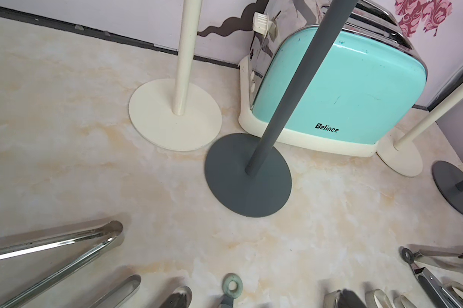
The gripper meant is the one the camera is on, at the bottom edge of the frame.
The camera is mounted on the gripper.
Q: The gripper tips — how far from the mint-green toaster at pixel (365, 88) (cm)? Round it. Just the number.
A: 34
